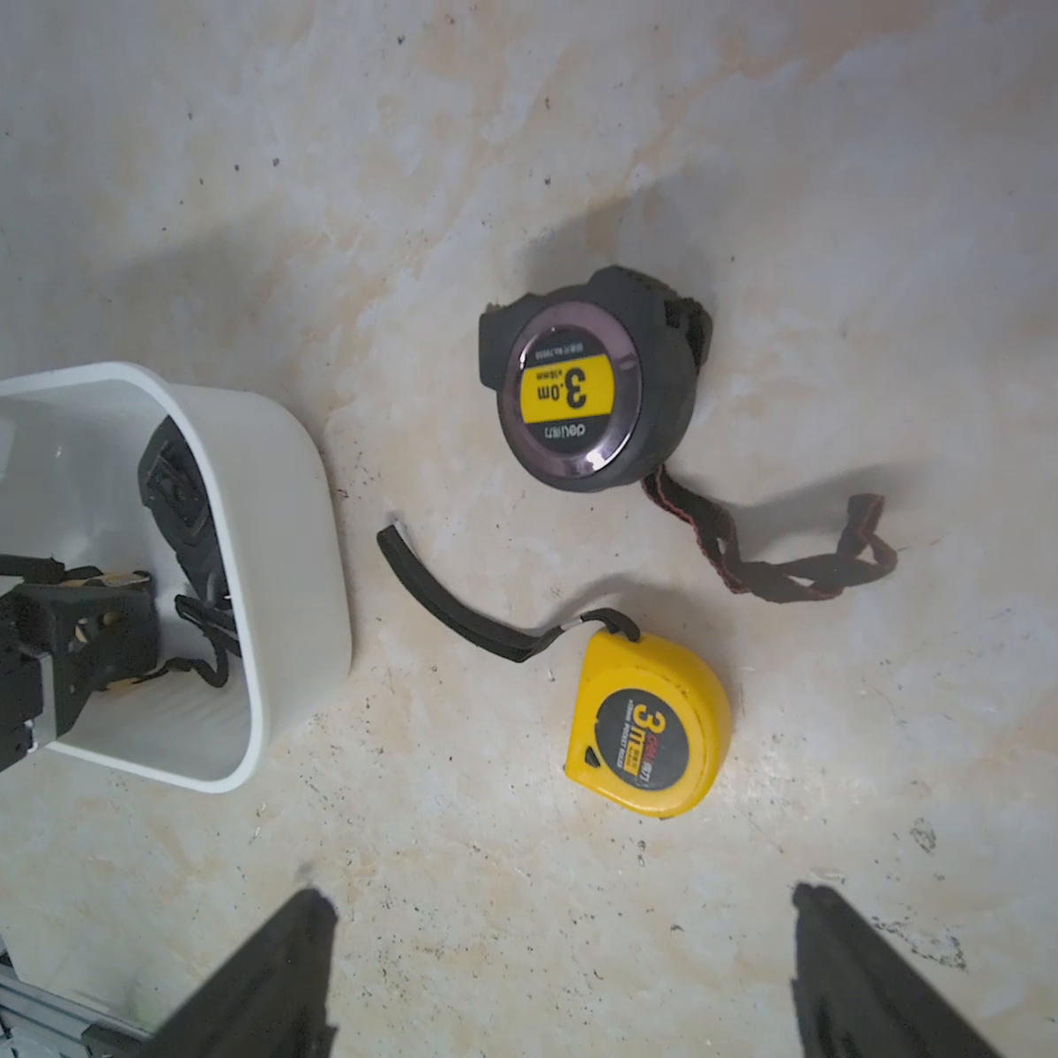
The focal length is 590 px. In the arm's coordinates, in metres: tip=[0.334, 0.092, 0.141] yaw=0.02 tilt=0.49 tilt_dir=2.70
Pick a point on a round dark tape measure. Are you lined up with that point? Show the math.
Round dark tape measure: pixel (593, 354)
Spot straight below the gripper: (732, 624)
Gap right in the image ≈ -0.037 m
Gap up in the image ≈ 0.084 m
Image right, in the arm's axes = (cos(yaw), sin(yaw)) = (cos(0.02), sin(0.02)) = (1.000, 0.020)
Image up, in the arm's axes = (-sin(yaw), cos(yaw)) = (-0.020, 1.000)
Move = gap right × image right + gap up × image up = -0.037 × (1.000, 0.020) + 0.084 × (-0.020, 1.000) = (-0.039, 0.083) m
Goal = tip + move = (0.334, 0.092) + (-0.039, 0.083) = (0.295, 0.175) m
Length of the move = √((-0.039)² + 0.083²) = 0.092 m
Lined up (within 0.02 m)? 0.092 ≥ 0.02, so no
